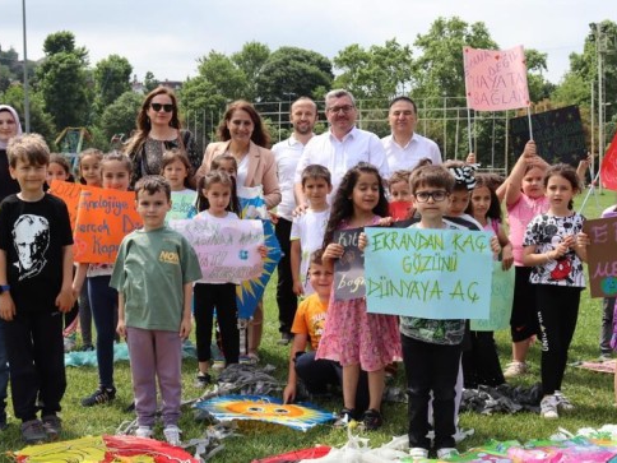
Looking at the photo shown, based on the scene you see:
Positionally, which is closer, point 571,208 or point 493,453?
point 493,453

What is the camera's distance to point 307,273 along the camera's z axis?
21.0ft

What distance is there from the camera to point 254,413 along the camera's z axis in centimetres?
548

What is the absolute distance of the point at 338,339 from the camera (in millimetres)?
5494

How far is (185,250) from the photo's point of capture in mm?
5339

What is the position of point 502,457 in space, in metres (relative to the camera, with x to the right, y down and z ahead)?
(1.13, 1.31, 4.61)

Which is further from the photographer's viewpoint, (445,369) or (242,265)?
(242,265)

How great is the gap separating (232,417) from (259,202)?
238 centimetres

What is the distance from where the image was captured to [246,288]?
7173 millimetres

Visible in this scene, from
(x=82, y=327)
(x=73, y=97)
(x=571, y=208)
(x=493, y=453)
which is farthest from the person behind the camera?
(x=73, y=97)

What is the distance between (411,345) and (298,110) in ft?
12.7

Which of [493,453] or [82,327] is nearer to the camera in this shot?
[493,453]

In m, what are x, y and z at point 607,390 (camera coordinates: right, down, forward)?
(2.41, 1.28, 6.41)

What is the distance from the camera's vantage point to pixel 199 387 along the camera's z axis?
648 centimetres

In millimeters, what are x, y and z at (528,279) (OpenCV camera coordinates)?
(1899, 418, 6878)

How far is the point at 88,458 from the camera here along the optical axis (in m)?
4.50

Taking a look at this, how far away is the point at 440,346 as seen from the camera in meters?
4.80

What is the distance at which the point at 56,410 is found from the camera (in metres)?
5.44

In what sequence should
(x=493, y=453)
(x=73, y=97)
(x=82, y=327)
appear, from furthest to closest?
(x=73, y=97) > (x=82, y=327) > (x=493, y=453)

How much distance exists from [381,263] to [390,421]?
1.31 meters

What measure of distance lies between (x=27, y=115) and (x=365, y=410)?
1505 inches

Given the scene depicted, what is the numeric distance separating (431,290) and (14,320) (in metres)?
2.73

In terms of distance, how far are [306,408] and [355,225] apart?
137 cm
